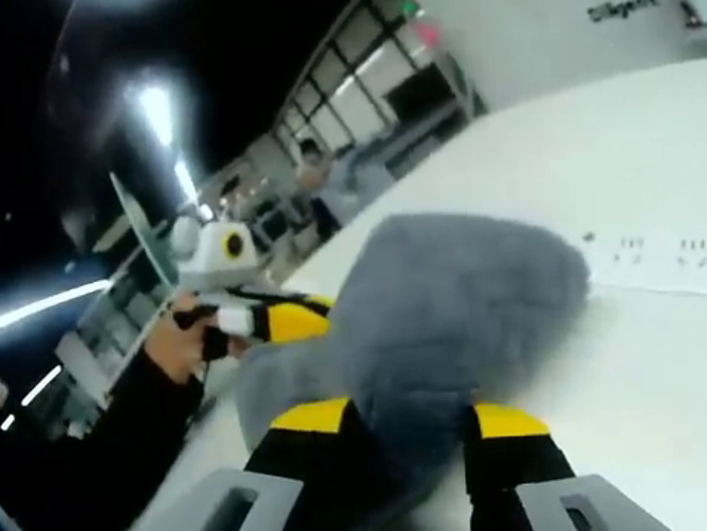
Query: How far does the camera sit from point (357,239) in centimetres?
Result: 52.9 cm, roughly.
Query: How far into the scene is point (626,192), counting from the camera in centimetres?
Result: Maybe 17.1 cm.
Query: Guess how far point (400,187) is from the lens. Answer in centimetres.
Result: Looks like 65.6 cm.
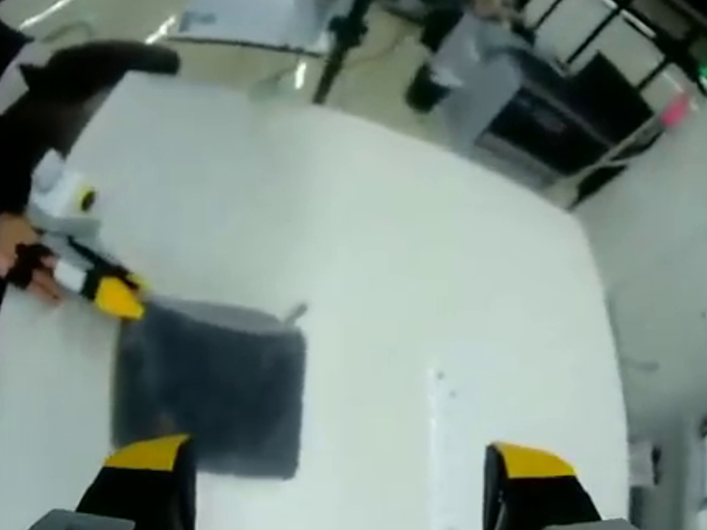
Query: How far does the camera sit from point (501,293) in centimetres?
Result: 59.8 cm, roughly.
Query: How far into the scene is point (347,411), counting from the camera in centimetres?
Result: Maybe 39.2 cm.
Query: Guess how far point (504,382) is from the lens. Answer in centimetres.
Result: Looks like 50.8 cm.
